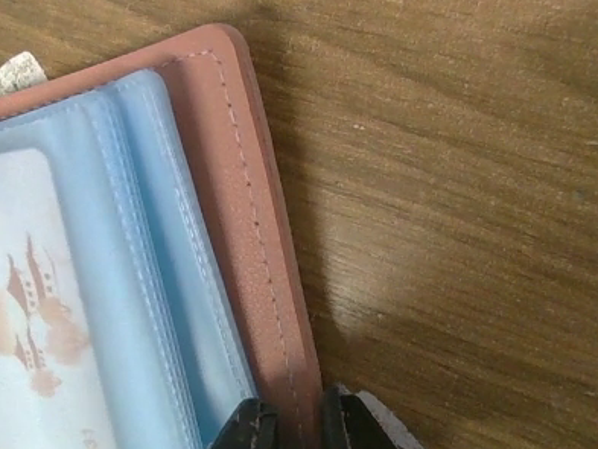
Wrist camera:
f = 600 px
Prompt: Along the viewing direction, how far away is the spot at pixel x=337, y=303? In centimetres, please. Roughly is fine. Number only.
Response: 9

Prompt: What's the depth to the spot at pixel x=195, y=159? In centimetres, please. Roughly is fine. Number only.
Response: 9

Prompt: Determine the distance from the spot at pixel x=195, y=159 to the spot at pixel x=568, y=81. In centimetres, please. Roughly is fine. Number only.
Response: 5

Prompt: what is distance of the spot at pixel x=568, y=81 to the camera
In centimetres, please. Roughly is fine. Number only.
Response: 8

